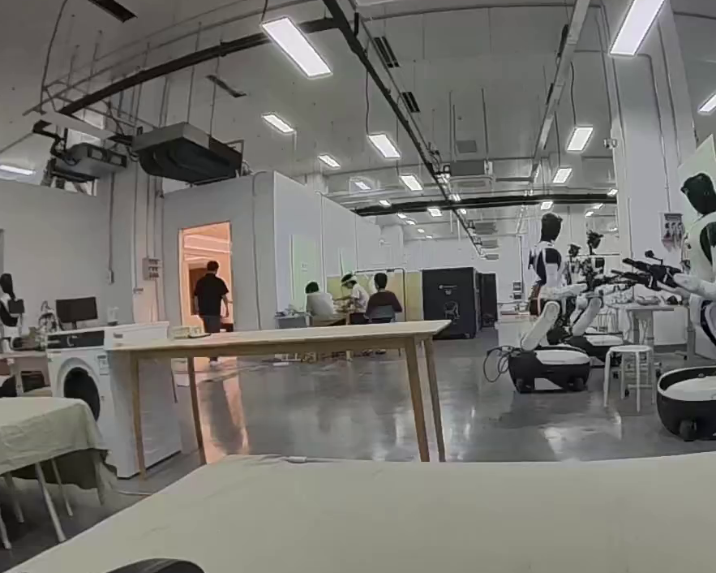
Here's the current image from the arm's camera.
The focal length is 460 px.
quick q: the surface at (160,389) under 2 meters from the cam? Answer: No.
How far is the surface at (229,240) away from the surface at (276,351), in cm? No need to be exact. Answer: 588 centimeters.
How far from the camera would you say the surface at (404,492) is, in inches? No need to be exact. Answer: 36 inches.
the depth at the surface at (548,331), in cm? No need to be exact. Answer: 389 centimeters.
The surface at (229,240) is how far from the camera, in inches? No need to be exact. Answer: 298 inches.
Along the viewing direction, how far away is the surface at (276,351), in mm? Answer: 2056 millimeters.
